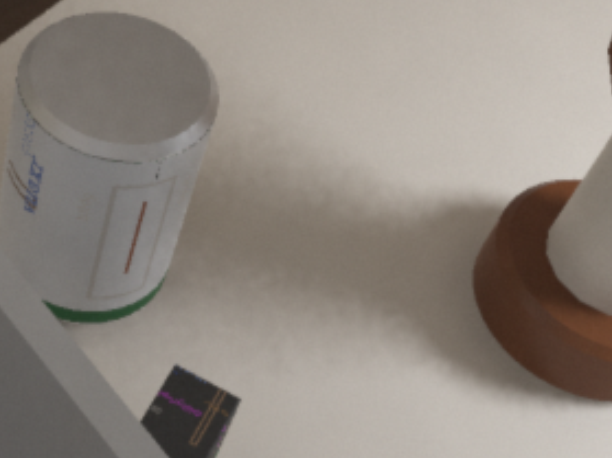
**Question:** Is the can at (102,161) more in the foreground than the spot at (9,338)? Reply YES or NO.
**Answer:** NO

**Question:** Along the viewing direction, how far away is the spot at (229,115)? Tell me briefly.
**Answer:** The camera sees the spot at (229,115) at a depth of 64.2 centimeters.

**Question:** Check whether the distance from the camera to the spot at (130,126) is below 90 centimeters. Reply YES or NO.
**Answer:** YES

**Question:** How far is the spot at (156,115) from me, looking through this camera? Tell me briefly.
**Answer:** The camera is separated from the spot at (156,115) by 47.8 centimeters.

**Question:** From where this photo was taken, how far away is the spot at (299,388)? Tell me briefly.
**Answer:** In camera coordinates, the spot at (299,388) has a depth of 55.7 centimeters.

